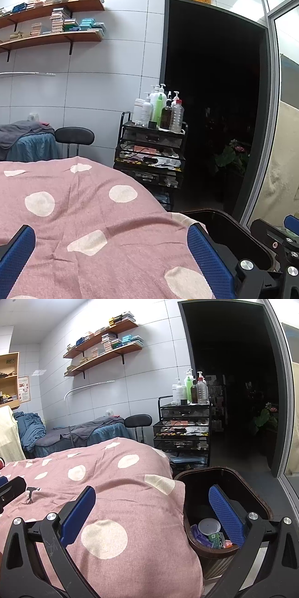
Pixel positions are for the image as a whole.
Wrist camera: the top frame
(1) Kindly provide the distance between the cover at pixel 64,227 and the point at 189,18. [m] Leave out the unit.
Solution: 2.01
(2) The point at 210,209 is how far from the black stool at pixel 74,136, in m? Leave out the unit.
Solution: 1.14
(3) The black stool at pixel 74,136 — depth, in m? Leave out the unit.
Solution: 1.35
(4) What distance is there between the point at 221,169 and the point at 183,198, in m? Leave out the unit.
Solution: 0.60
